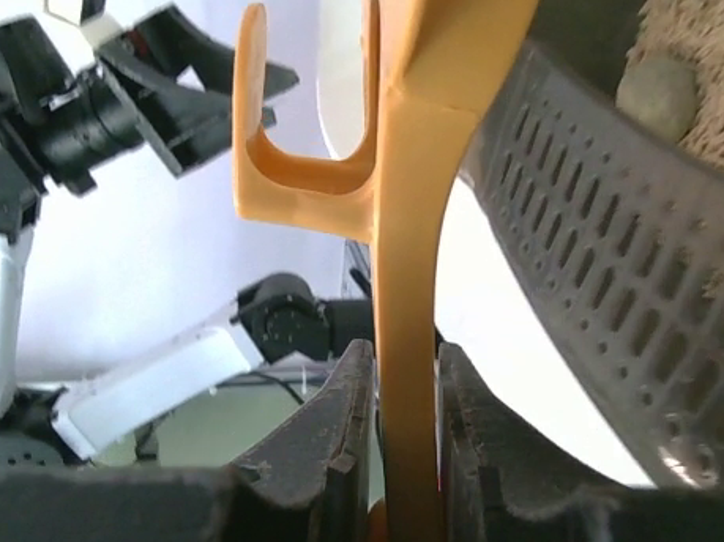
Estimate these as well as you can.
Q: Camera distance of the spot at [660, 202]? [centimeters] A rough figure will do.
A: That's 14 cm.
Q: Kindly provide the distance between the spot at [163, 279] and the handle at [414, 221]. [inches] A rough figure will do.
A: Around 35 in, point to point.
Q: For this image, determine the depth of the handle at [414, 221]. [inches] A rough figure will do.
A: About 4 in.
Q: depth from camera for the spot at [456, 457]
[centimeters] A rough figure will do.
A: I'd estimate 9 cm.
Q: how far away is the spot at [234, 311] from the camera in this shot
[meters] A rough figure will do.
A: That's 0.61 m.
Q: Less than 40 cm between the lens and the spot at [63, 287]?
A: No.
